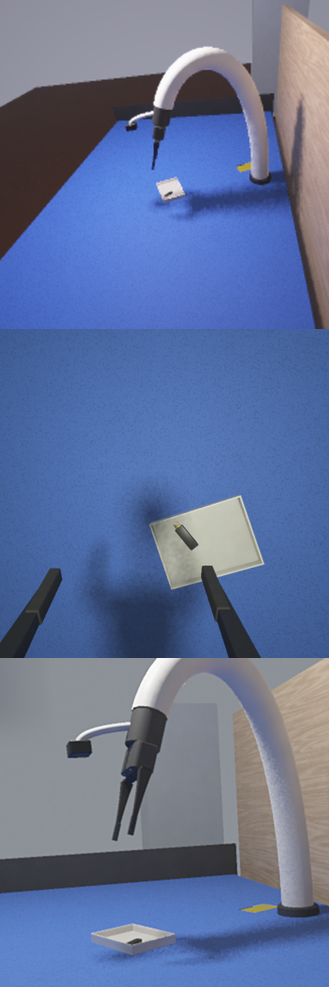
- the depth at the tray seen at (213, 538), in meters?
- 0.337 m
- Is the plug seen at (185, 536) more distant from the camera than 0.5 m? Answer yes or no.
- no
- In this image, is the spot at (143, 441) over 0.5 m away from the camera? Answer yes or no.
- no
- What's the depth of the spot at (282, 363) in this frame, in meters?
- 0.323 m
- Where along the depth axis is the spot at (286, 388), counting from the camera, in meters?
- 0.325 m
- From where this photo was taken, how far away is the spot at (28, 511), in meters?
- 0.351 m
